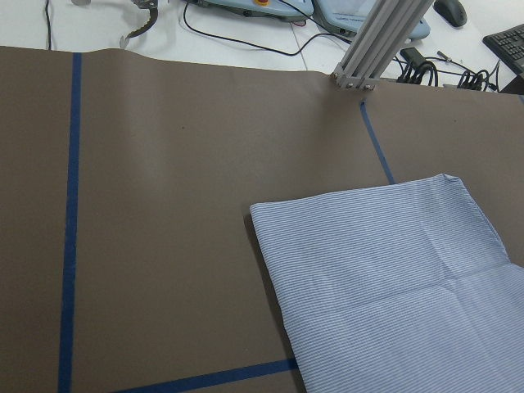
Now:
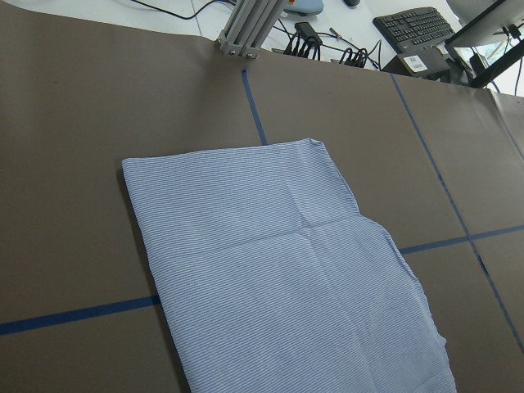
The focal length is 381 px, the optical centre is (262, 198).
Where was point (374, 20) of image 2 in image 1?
[484, 39]
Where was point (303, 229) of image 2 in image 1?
[447, 281]
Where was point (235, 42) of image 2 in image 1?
[353, 74]
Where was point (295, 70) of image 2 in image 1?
[416, 98]
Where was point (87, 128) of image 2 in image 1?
[214, 173]
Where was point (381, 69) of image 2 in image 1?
[499, 91]
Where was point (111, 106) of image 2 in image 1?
[236, 149]
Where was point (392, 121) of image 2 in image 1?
out of view
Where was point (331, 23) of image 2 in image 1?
[438, 46]
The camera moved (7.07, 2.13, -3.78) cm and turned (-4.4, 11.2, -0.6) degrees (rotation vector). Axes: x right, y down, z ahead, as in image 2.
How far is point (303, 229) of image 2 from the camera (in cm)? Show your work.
Match in image 1: (447, 281)
Lens distortion: small
Corrected for the turn = (447, 281) rotated by (4.4, -11.2, 0.6) degrees = (360, 247)
Shift in x = 360 - 303 = 57 px
Pixels from centre = 360 - 262 = 98 px
Depth = (focal length · move right - pixels from centre · move ahead) / shift = (381 · 7.07 - 98 · (-3.78)) / 57 = (2693.67 - (-370.44)) / 57 = 3064.11 / 57 = 53.8 cm
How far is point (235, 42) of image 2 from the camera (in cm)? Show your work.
Match in image 1: (353, 74)
Lens distortion: small
Corrected for the turn = (353, 74) rotated by (4.4, -11.2, 0.6) degrees = (280, 45)
Shift in x = 280 - 235 = 45 px
Pixels from centre = 280 - 262 = 18 px
Depth = (focal length · move right - pixels from centre · move ahead) / shift = (381 · 7.07 - 18 · (-3.78)) / 45 = (2693.67 - (-68.04)) / 45 = 2761.71 / 45 = 61.4 cm
